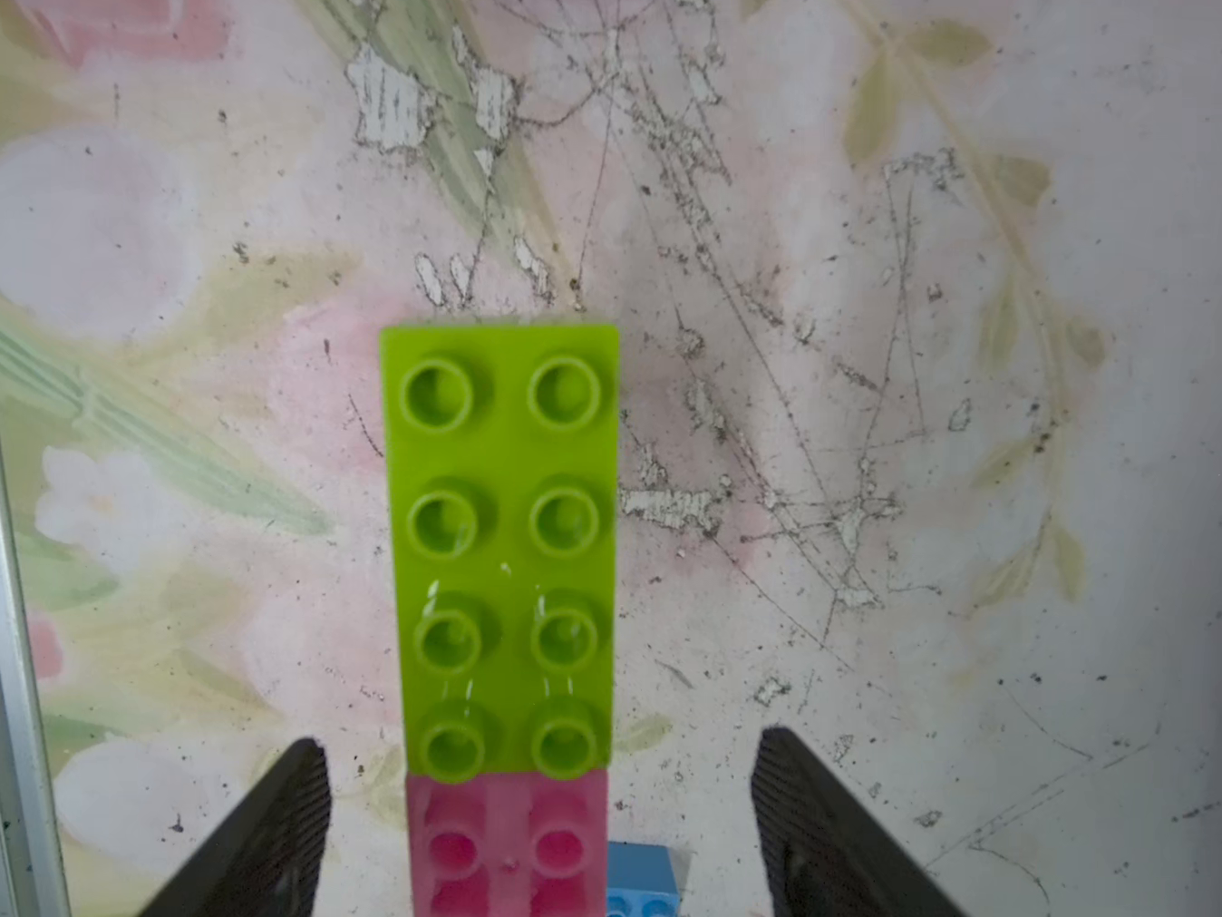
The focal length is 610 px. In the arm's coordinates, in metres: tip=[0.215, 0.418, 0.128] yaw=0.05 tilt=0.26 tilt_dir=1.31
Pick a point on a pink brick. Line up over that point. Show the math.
Pink brick: pixel (510, 852)
Where the gripper would land: (539, 770)
Offset right in the picture ≈ -0.005 m
Offset up in the picture ≈ -0.012 m
Picture right, in the arm's axes = (cos(yaw), sin(yaw)) = (cos(0.05), sin(0.05)) = (0.999, 0.050)
Picture up, in the arm's axes = (-sin(yaw), cos(yaw)) = (-0.050, 0.999)
Move = offset right × picture right + offset up × picture up = -0.005 × (0.999, 0.050) + (-0.012) × (-0.050, 0.999) = (-0.004, -0.012) m
Goal = tip + move = (0.215, 0.418) + (-0.004, -0.012) = (0.211, 0.406) m
Length of the move = √((-0.004)² + (-0.012)²) = 0.013 m
Lined up before the move (within 0.02 m)? 0.013 < 0.02, so yes
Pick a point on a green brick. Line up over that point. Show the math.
Green brick: pixel (499, 395)
Where the gripper would land: (539, 770)
Offset right in the picture ≈ -0.006 m
Offset up in the picture ≈ 0.056 m
Picture right, in the arm's axes = (cos(yaw), sin(yaw)) = (cos(0.05), sin(0.05)) = (0.999, 0.050)
Picture up, in the arm's axes = (-sin(yaw), cos(yaw)) = (-0.050, 0.999)
Move = offset right × picture right + offset up × picture up = -0.006 × (0.999, 0.050) + 0.056 × (-0.050, 0.999) = (-0.009, 0.056) m
Goal = tip + move = (0.215, 0.418) + (-0.009, 0.056) = (0.206, 0.474) m
Length of the move = √((-0.009)² + 0.056²) = 0.057 m
Lined up before the move (within 0.02 m)? 0.057 ≥ 0.02, so no
